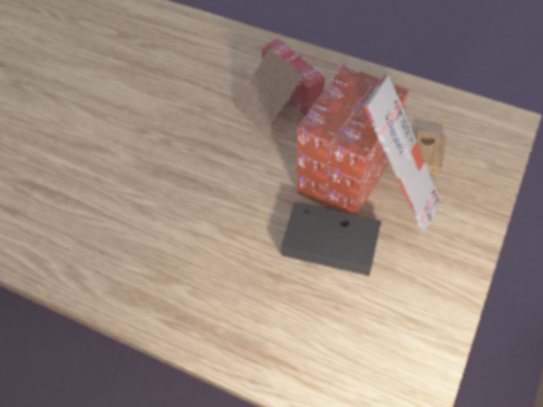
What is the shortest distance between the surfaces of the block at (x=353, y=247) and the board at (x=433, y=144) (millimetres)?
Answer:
131
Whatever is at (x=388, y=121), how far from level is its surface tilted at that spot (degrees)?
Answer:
60
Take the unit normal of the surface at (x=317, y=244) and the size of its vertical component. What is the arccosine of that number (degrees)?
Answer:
0
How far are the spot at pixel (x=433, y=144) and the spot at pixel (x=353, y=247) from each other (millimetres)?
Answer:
249
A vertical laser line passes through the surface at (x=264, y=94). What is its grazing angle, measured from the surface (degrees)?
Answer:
46
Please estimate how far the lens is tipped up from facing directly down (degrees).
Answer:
32
